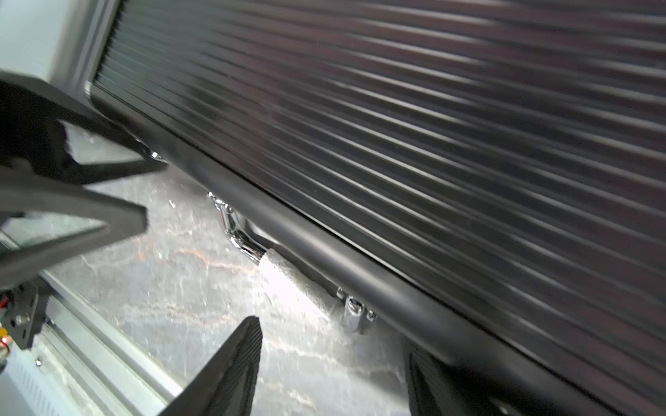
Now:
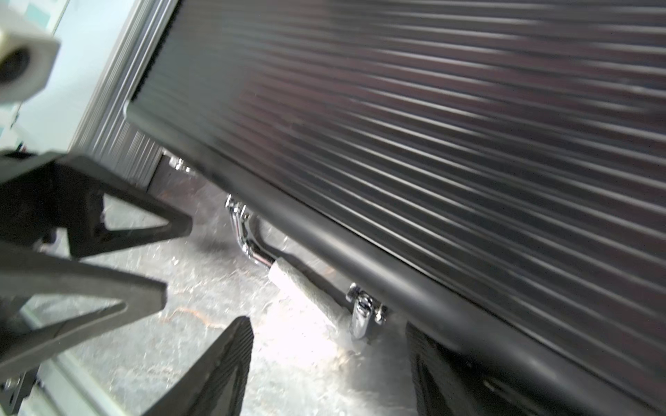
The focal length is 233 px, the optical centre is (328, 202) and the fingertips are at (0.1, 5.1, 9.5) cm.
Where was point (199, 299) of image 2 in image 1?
[199, 240]
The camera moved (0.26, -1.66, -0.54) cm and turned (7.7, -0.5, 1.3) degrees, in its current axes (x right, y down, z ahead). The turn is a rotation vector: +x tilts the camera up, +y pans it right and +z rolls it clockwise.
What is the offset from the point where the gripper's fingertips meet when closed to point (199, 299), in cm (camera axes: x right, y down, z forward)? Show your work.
Match in image 1: (199, 240)
Lens distortion: small, but non-square pixels can throw off triangulation
Depth by eye ≈ 18.2 cm
Right of the camera ≈ -10.1 cm
Down from the camera ≈ 7.1 cm
From the fingertips = (right, down, depth) - fingertips = (-10.1, 7.1, 18.2) - (0.1, 5.1, 9.5) = (-10.2, 2.0, 8.7) cm
Is that point where the fingertips would close? no
